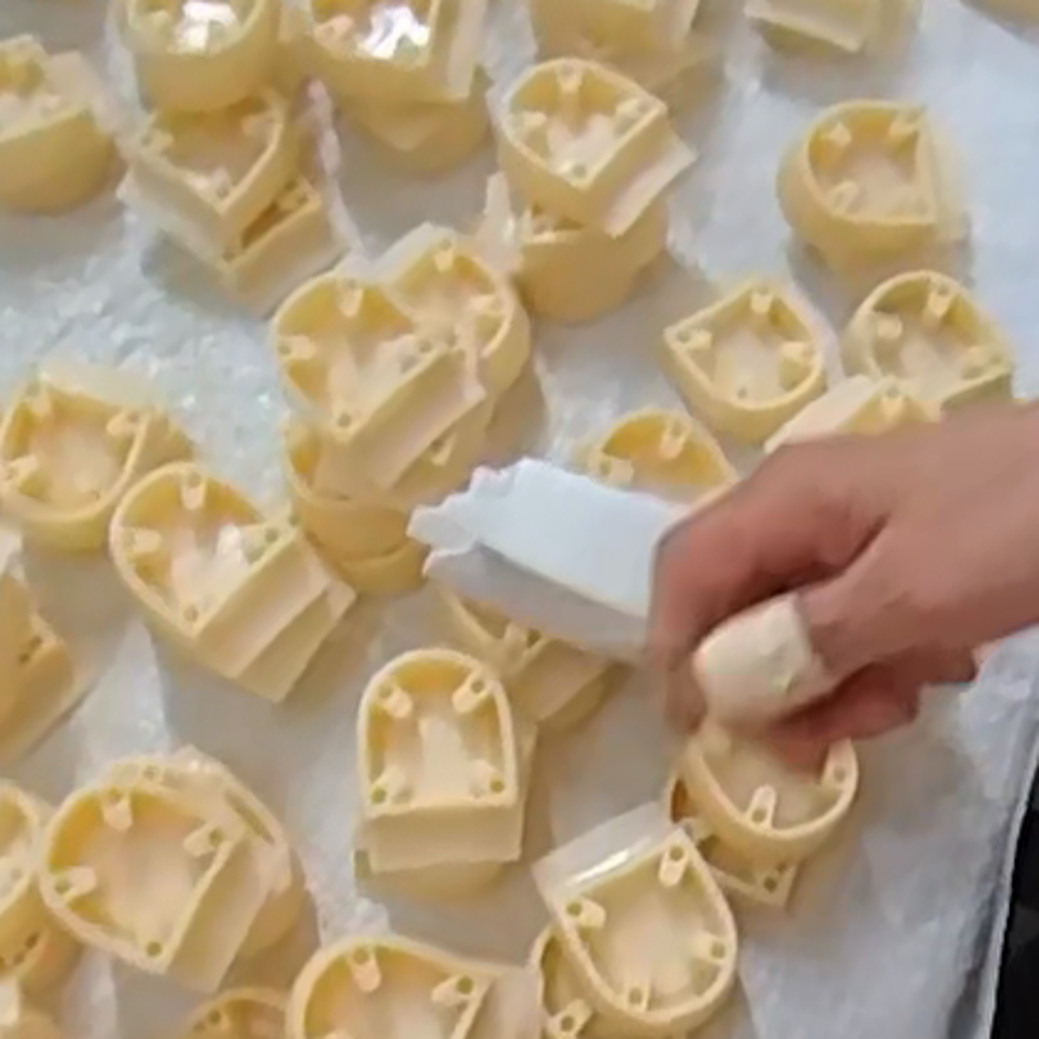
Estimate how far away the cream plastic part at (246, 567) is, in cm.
49.6
